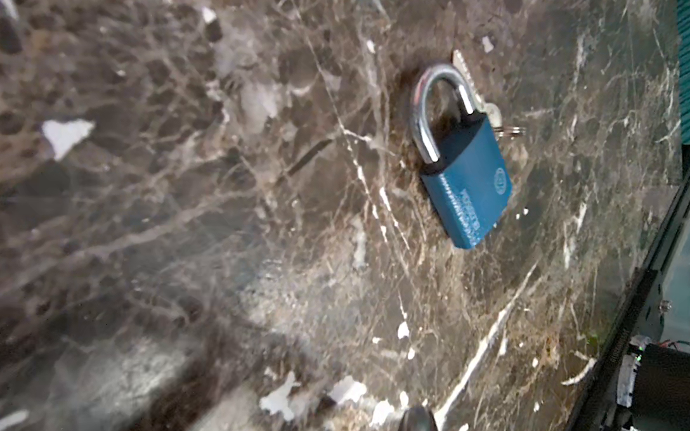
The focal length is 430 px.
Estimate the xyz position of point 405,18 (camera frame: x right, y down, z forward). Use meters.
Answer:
(0.021, -0.063, 0.143)

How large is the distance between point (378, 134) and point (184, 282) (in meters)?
0.070

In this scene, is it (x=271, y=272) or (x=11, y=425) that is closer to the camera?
(x=11, y=425)

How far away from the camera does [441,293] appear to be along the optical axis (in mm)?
167

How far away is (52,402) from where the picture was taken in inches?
3.69

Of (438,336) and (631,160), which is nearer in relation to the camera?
(438,336)

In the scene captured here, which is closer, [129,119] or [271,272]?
[129,119]

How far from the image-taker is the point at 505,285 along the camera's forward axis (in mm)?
198

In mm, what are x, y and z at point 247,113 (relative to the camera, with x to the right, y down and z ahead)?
(-24, -24, 113)

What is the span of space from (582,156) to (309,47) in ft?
0.652

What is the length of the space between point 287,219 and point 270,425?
54 millimetres

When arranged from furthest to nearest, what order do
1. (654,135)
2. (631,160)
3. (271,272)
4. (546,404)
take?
(654,135)
(631,160)
(546,404)
(271,272)

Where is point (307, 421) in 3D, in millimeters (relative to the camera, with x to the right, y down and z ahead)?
(-10, 58, 131)

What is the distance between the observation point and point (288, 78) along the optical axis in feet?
0.390

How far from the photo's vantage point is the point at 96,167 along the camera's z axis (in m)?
0.095

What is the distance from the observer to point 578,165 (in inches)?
9.47

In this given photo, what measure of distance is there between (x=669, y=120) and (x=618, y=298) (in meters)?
0.183

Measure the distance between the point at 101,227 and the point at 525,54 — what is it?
0.597 ft

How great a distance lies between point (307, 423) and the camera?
0.131 metres

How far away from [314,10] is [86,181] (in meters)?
0.069

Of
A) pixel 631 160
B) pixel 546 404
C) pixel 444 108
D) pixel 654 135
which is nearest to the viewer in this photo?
pixel 444 108

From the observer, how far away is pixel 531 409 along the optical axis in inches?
8.87

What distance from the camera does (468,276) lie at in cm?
17.8
